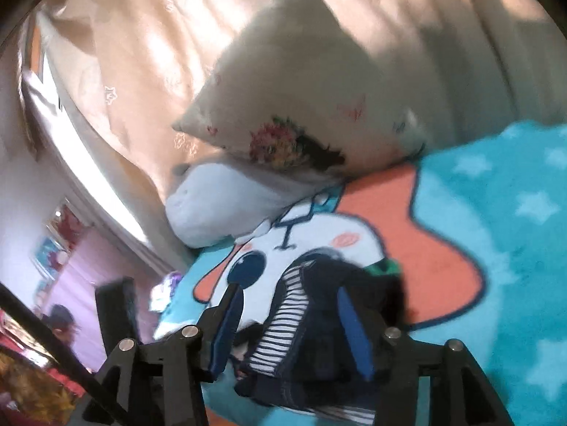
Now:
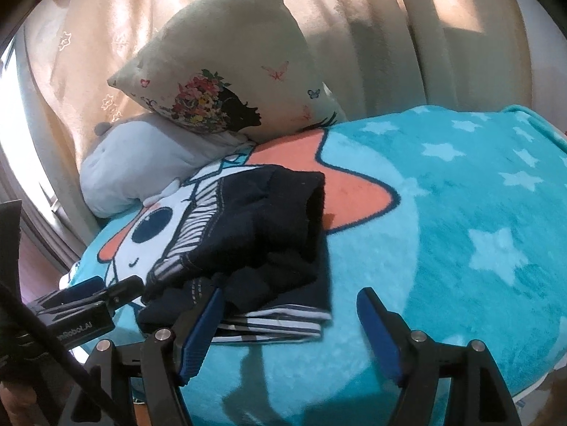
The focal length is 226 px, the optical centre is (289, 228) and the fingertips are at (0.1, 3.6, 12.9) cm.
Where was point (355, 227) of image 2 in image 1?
[438, 326]
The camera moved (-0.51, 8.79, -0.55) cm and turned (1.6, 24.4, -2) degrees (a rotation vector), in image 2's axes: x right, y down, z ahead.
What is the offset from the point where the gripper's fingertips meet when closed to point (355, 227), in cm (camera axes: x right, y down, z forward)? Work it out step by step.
Match in image 1: (438, 326)
Lens distortion: too large to triangulate
Estimated depth ≈ 18.6 cm
Right of the camera ≈ 5.6 cm
Down from the camera ≈ -0.1 cm
From the fingertips = (right, down, depth) - fingertips = (5.6, -0.1, 18.6) - (0.1, 3.6, 12.9) = (5.5, -3.7, 5.7) cm
Between the fingers? no
